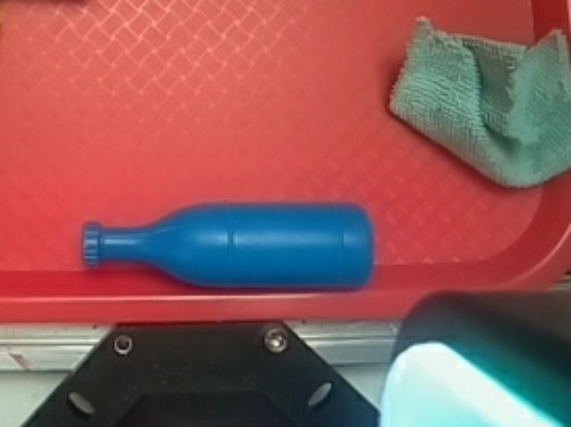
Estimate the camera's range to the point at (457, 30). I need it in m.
0.299 m.
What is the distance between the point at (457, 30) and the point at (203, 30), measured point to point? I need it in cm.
10.6 cm.
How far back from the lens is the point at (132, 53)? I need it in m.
0.265 m.
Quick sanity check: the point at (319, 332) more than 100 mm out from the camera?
Yes.
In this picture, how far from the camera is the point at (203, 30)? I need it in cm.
27.3 cm.
